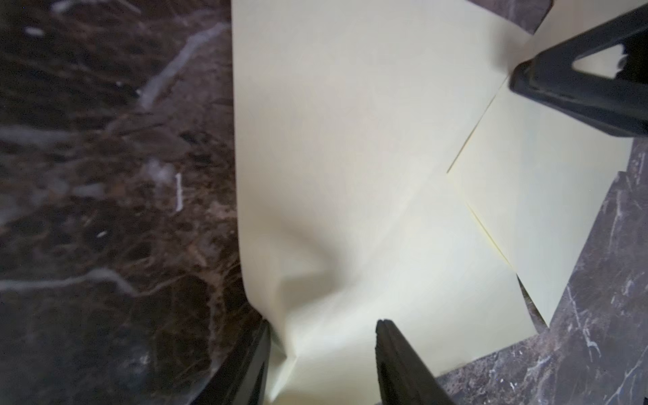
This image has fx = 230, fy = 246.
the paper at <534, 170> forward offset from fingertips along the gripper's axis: 9.2 centimeters.
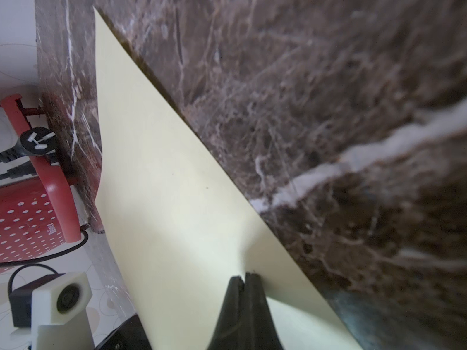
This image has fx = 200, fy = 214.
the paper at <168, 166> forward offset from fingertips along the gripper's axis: 3.7 centimeters.
